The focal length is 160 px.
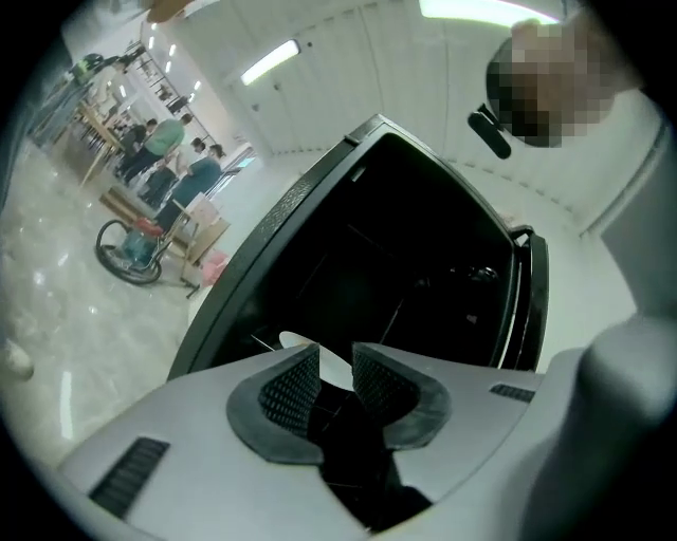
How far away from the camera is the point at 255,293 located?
128 mm

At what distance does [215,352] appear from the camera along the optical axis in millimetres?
107

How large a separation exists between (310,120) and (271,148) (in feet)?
5.01

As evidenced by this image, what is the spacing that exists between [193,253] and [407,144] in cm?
328.2

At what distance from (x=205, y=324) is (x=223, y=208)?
12.885 feet

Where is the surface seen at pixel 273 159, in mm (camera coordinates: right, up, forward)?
(-1495, 2550, 3154)

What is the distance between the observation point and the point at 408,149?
0.20m

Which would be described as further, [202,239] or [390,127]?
[202,239]

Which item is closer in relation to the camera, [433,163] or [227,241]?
[433,163]

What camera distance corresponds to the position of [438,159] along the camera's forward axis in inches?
7.78

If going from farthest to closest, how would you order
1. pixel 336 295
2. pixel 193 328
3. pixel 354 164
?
pixel 336 295, pixel 354 164, pixel 193 328

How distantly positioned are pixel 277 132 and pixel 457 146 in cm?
310.0

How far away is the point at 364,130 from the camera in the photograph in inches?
6.83

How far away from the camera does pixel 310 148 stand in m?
2.57

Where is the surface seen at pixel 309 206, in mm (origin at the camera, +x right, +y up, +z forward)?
(-26, 56, 139)

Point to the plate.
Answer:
[293,339]

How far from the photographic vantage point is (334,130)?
2.01 m

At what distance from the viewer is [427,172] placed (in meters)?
0.21
